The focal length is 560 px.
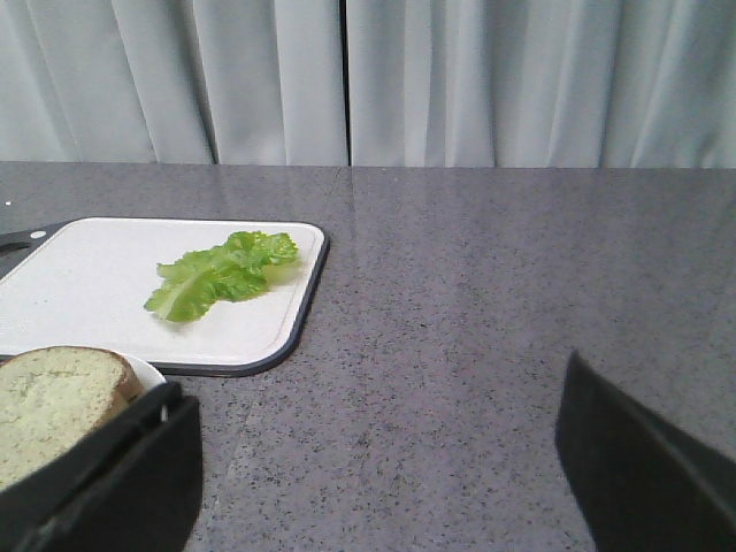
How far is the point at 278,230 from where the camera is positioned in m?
0.627

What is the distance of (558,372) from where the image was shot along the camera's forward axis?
43.2 cm

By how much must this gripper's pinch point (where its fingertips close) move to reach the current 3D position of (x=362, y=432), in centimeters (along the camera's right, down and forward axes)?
(-0.4, 8.4, 27.0)

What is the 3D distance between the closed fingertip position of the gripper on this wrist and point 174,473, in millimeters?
40

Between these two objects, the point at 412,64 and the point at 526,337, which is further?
the point at 412,64

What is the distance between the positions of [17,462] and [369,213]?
0.447 m

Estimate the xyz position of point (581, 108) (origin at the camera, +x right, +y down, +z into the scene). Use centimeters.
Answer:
(27.5, -19.6, 72.4)

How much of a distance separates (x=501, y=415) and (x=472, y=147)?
0.457 meters

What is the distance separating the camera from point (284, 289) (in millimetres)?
528

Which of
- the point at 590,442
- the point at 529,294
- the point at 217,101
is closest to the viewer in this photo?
the point at 590,442

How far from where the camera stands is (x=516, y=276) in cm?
54.6

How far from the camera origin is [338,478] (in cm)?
35.7

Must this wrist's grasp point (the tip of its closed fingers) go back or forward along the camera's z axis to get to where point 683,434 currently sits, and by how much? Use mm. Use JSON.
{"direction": "back", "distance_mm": 29}

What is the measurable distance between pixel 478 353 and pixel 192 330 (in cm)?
23.9

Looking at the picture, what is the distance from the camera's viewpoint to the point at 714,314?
1.591 ft

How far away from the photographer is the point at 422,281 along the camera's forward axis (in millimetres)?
543

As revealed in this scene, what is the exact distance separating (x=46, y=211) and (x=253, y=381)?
0.435 meters

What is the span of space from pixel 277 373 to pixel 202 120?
483mm

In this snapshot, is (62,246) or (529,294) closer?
(529,294)

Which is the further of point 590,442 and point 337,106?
point 337,106

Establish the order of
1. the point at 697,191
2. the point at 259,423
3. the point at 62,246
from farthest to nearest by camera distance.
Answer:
the point at 697,191, the point at 62,246, the point at 259,423

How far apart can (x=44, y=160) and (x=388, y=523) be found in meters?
0.771

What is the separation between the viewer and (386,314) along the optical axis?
0.501 metres

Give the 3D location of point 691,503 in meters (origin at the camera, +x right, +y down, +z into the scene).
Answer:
(0.041, 0.030, 0.071)

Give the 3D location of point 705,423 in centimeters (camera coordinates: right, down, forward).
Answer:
(23.0, 10.8, 38.5)

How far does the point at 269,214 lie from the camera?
2.216 ft

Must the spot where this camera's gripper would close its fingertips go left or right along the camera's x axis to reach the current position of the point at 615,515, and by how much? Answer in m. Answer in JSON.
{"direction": "right", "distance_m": 0.038}
